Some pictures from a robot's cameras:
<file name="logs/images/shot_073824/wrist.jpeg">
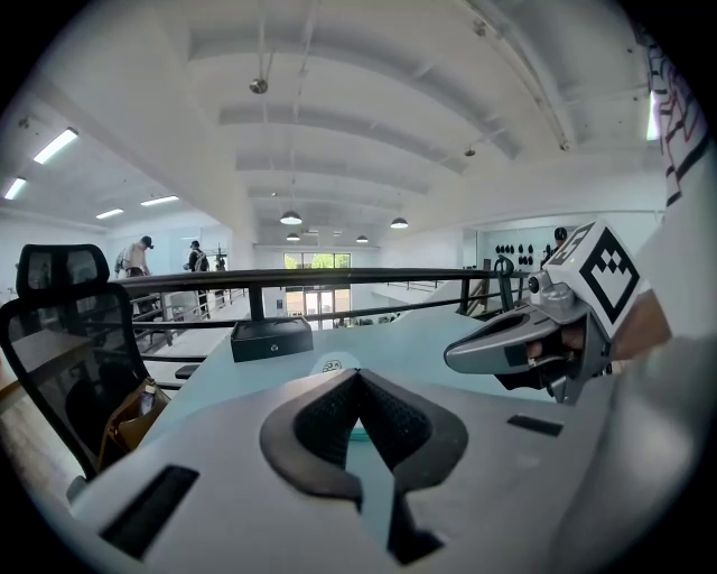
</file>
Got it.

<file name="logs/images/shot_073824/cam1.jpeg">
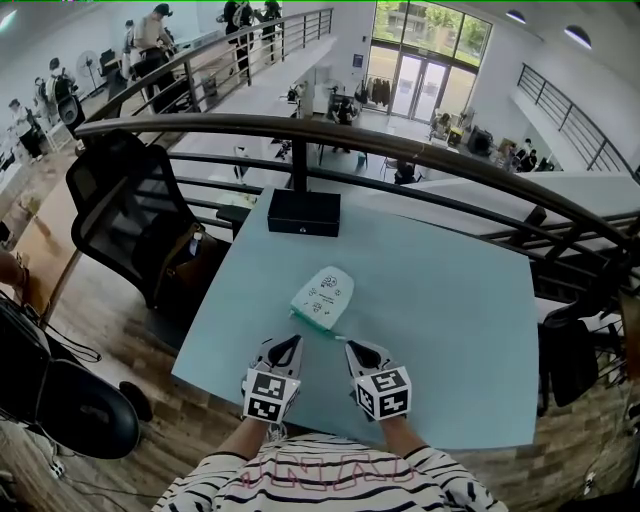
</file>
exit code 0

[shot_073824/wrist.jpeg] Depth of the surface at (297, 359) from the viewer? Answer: 1.5 feet.
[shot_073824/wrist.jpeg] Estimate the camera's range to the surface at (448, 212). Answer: 15.4 feet.
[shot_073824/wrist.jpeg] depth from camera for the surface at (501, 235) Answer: 14.5 feet.
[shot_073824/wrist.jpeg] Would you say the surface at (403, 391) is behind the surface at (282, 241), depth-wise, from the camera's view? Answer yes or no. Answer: No.
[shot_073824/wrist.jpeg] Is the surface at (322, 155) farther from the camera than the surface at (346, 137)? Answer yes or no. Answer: Yes.
